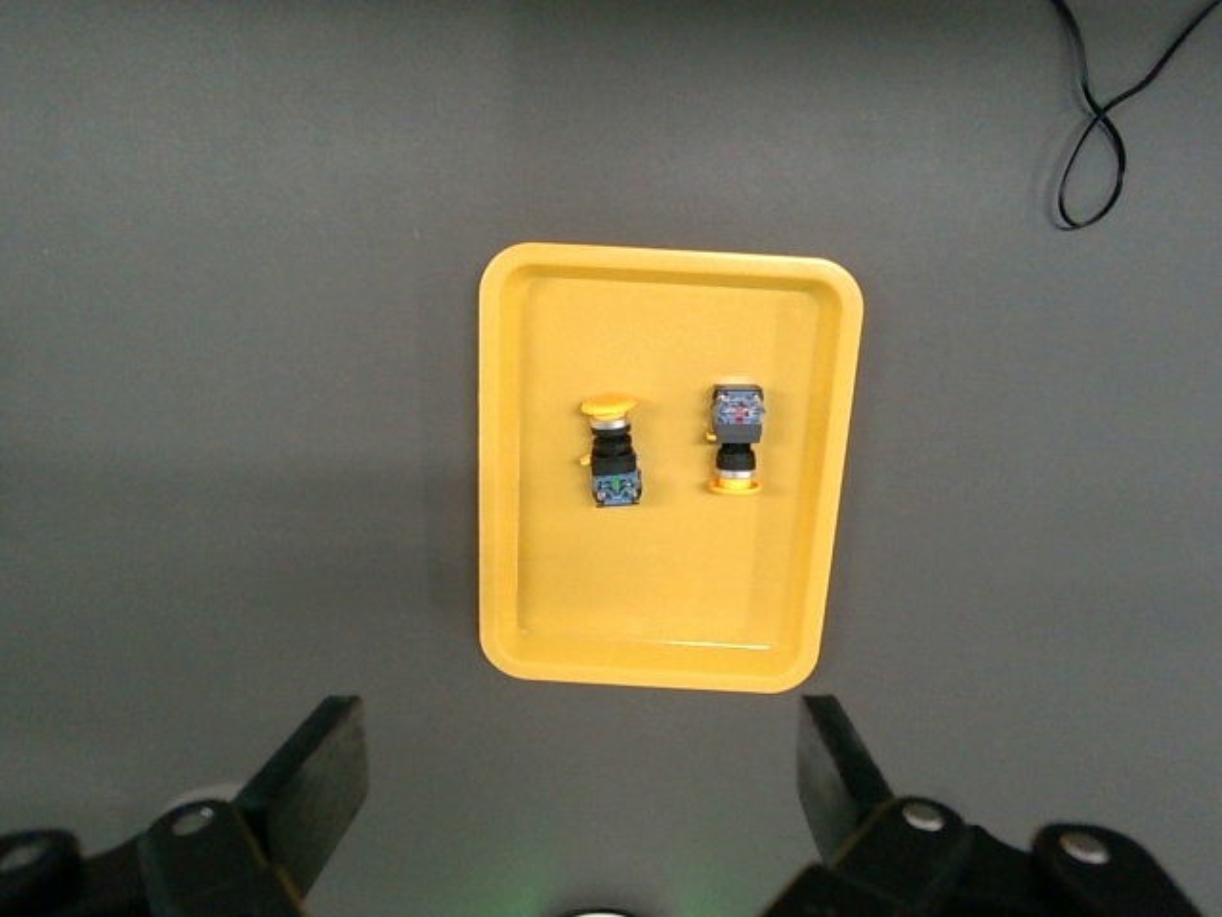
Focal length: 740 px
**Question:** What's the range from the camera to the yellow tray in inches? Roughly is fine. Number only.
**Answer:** 23

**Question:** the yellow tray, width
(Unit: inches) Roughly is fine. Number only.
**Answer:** 10

